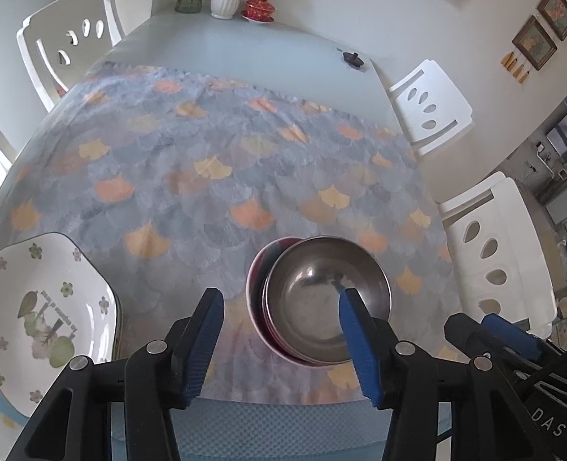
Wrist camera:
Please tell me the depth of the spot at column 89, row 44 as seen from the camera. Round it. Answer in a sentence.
Its depth is about 45 centimeters.
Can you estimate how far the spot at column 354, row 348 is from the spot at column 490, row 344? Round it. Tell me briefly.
Best guess: 9 centimeters.
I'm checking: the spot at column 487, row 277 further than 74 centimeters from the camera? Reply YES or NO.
NO
